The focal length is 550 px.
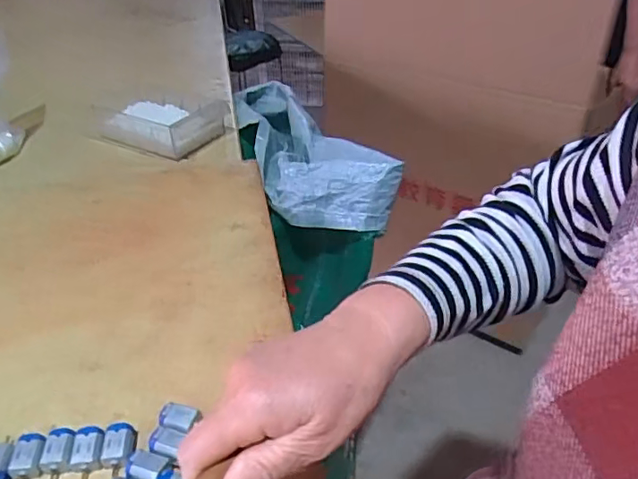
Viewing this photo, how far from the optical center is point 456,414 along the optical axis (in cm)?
123.6

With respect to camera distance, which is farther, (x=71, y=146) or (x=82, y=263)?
(x=71, y=146)

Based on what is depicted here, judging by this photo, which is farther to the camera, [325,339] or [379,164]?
[379,164]

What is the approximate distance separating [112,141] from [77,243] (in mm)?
256

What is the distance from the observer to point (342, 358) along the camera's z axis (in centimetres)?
29.4

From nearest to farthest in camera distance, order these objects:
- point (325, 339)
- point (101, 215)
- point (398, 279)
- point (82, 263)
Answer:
1. point (325, 339)
2. point (398, 279)
3. point (82, 263)
4. point (101, 215)

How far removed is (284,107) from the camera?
38.58 inches

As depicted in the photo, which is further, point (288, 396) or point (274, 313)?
point (274, 313)

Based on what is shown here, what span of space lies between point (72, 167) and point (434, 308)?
56.5 centimetres

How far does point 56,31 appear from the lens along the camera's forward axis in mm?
1204

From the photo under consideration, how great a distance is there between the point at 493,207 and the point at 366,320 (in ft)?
0.497

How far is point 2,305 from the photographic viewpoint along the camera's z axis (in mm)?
505

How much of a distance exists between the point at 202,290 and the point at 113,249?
12.4 centimetres

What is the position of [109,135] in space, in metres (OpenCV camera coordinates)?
(-0.301, -0.149, 0.786)

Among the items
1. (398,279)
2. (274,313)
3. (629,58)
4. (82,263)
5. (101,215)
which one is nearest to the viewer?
(398,279)

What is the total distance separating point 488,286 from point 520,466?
112mm

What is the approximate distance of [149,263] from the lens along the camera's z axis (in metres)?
0.547

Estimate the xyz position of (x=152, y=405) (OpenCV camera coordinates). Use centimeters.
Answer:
(-12.4, 12.3, 41.0)

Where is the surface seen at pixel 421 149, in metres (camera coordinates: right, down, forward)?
(0.243, -0.213, 1.303)

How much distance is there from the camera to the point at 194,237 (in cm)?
57.6

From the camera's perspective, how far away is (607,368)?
0.262 m

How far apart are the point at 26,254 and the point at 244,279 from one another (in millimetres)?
238

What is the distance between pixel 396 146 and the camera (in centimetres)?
127.3
